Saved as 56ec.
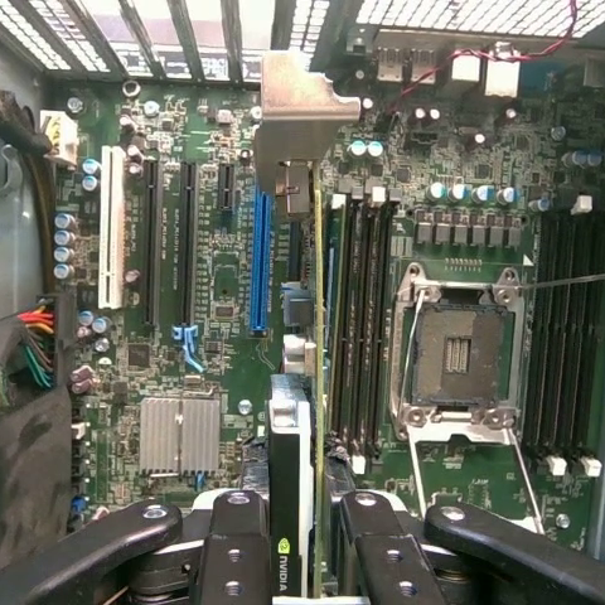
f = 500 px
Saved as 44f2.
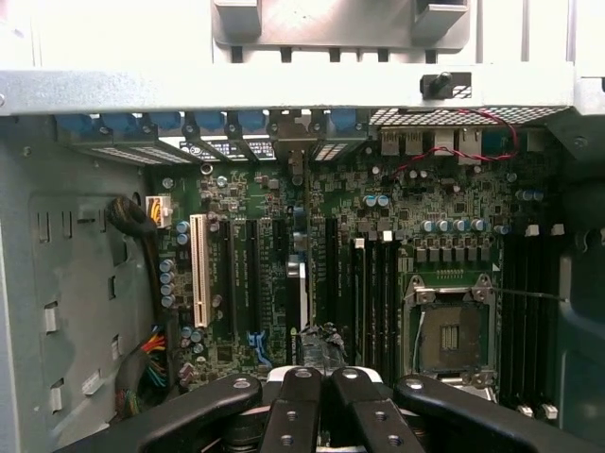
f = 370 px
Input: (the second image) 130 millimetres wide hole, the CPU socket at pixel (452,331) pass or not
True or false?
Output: True
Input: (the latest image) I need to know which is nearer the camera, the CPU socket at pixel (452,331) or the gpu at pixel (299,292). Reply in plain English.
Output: Should be the gpu.
